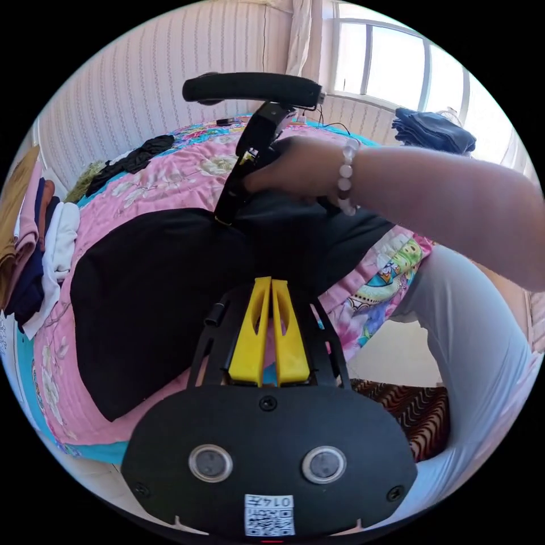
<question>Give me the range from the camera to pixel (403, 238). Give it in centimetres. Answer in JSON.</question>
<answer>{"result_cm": 25.0}</answer>
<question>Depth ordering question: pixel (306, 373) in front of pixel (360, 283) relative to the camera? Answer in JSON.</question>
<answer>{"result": true}</answer>
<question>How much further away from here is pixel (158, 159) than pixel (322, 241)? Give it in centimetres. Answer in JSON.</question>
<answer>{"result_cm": 21.3}</answer>
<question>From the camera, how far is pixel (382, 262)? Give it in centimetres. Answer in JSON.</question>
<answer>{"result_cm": 21.3}</answer>
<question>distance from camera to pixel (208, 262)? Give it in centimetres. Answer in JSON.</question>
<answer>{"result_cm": 17.2}</answer>
